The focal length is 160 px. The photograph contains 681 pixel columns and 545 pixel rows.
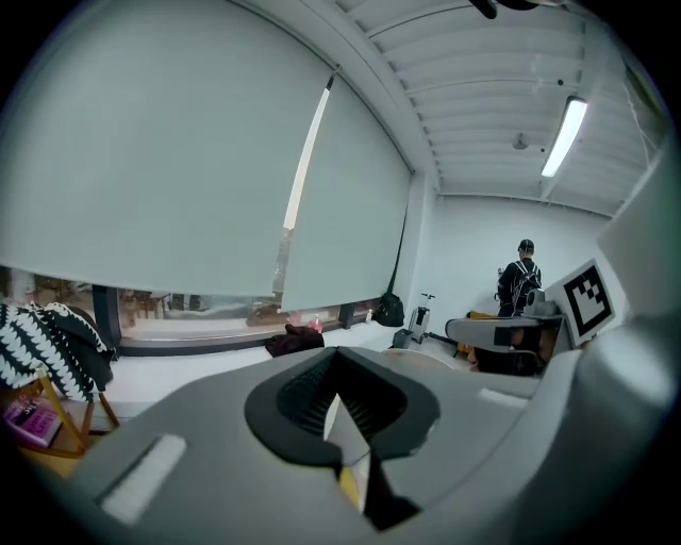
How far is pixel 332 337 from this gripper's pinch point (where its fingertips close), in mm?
1306

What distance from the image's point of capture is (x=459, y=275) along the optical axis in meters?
2.527

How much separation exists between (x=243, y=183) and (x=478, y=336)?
0.887m

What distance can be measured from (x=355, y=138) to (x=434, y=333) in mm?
3267

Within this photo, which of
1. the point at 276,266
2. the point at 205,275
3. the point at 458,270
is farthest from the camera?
the point at 458,270

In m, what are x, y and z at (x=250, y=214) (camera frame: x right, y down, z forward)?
(-0.404, -0.252, 0.680)

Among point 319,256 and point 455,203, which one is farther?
point 455,203

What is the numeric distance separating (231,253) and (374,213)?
1.274 meters

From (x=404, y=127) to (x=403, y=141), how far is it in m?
0.225

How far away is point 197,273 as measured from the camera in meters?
0.549

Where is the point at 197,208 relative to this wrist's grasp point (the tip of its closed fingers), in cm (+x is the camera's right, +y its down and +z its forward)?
(-57.4, -29.8, 39.7)

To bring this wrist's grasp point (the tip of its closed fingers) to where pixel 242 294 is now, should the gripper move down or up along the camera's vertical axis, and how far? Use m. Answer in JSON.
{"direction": "down", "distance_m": 0.075}

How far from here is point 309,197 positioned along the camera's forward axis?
89.6 cm

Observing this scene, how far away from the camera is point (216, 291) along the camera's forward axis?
62.0cm

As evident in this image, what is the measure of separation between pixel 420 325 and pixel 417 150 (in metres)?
2.637

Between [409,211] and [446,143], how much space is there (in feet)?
3.866

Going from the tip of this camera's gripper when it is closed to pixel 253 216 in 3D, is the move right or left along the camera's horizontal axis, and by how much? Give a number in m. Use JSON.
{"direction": "left", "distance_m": 0.401}

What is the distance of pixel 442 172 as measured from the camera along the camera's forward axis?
2391mm

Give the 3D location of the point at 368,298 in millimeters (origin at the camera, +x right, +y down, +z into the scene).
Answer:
(353, 337, 1727)

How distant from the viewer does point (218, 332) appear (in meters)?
0.767

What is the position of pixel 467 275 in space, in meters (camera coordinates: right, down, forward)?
(2.392, 0.129, 2.448)

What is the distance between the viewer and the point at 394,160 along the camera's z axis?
1685 mm

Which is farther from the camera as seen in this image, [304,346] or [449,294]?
[449,294]

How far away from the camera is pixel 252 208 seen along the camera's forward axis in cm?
68.1

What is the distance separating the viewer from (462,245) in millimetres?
2534

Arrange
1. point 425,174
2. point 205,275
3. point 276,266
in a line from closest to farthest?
1. point 205,275
2. point 276,266
3. point 425,174

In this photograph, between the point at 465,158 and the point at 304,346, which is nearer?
the point at 304,346
